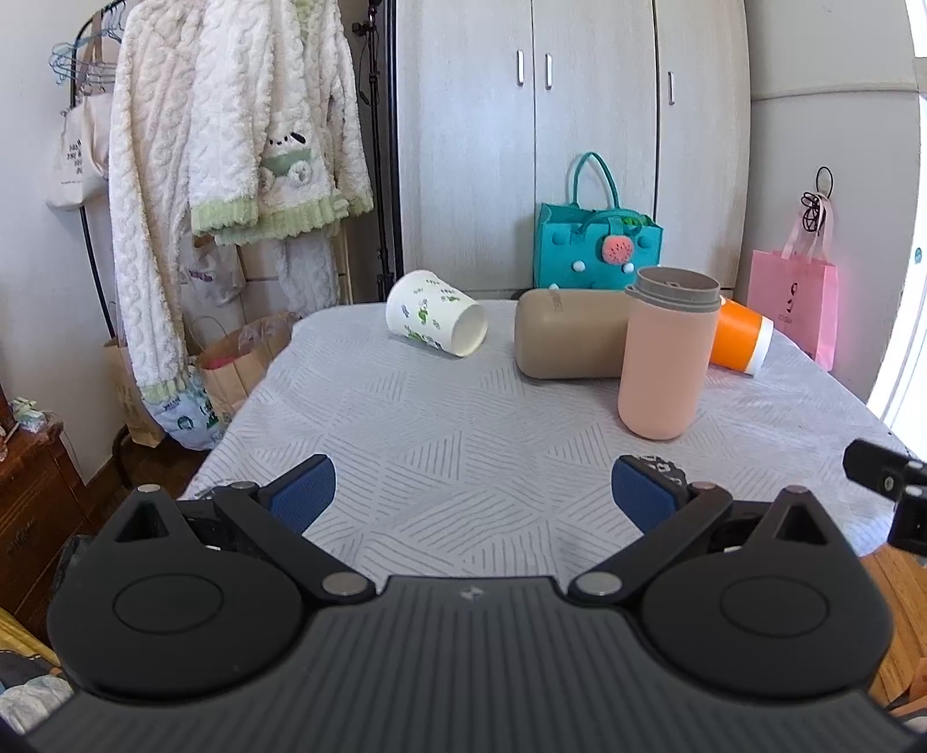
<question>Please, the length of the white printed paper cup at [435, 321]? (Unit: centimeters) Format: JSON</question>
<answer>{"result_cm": 10.1}</answer>
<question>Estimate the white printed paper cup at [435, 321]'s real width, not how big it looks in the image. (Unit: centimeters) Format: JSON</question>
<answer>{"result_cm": 6.1}</answer>
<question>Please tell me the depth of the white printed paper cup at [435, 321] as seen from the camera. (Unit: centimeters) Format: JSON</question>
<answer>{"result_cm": 38.6}</answer>
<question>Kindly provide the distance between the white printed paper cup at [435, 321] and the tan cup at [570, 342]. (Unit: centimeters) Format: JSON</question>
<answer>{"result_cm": 12.4}</answer>
